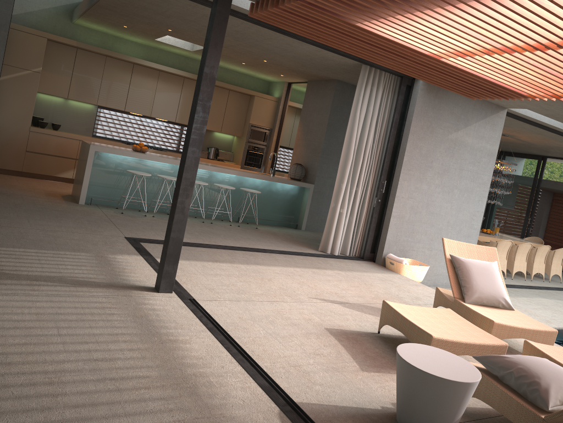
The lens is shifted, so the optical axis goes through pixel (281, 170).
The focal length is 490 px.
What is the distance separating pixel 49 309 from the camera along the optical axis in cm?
329

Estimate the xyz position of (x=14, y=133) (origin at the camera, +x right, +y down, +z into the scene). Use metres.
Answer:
(-4.65, -0.65, 8.45)

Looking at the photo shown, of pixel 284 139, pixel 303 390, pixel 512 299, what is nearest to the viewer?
pixel 303 390

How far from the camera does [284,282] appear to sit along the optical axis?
5.33 meters

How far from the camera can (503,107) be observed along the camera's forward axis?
8501 millimetres

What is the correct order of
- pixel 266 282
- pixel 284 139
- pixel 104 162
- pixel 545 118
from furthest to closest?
pixel 284 139 → pixel 545 118 → pixel 104 162 → pixel 266 282

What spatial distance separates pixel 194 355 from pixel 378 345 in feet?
5.46

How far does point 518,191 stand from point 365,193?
993cm

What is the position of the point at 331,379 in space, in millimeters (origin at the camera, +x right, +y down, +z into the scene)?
(328, 1361, 3167)

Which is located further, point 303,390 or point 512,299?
point 512,299

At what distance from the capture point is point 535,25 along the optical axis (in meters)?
3.84

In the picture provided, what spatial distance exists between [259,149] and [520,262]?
20.7ft

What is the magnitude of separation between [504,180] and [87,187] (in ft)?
31.8

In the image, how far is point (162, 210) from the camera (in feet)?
26.4

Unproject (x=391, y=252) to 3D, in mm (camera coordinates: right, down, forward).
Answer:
(1714, 1277, 7592)

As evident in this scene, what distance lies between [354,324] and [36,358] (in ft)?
8.80

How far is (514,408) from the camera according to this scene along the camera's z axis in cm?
276

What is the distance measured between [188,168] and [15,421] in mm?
2281

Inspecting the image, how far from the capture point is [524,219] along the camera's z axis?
594 inches

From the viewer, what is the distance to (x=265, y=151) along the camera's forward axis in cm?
1103

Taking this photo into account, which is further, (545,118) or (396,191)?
(545,118)

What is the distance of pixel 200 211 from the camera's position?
27.0 feet
